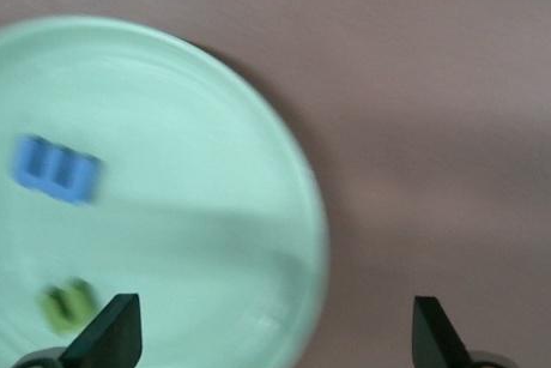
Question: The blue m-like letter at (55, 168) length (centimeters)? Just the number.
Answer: 3.9

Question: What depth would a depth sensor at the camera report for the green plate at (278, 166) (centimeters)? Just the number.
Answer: 20.7

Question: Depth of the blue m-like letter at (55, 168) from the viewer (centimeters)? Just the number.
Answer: 21.4

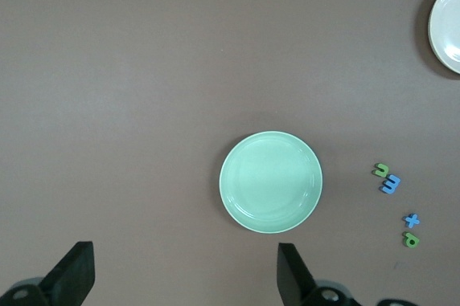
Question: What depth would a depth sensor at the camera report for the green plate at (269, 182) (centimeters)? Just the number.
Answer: 61.8

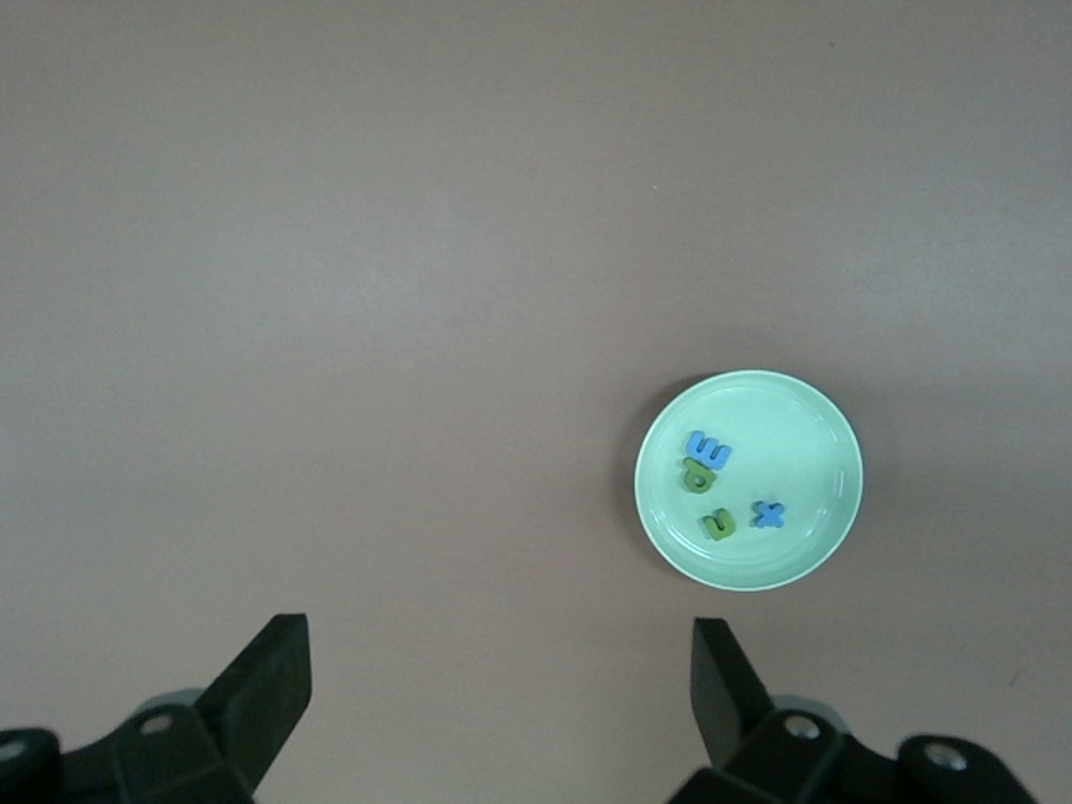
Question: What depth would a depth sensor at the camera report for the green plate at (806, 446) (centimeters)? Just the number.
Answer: 58.5

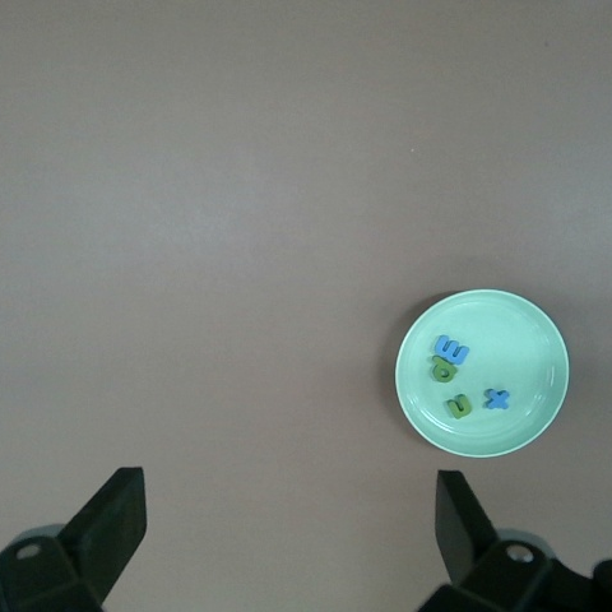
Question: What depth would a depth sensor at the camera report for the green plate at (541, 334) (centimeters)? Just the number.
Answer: 57.5

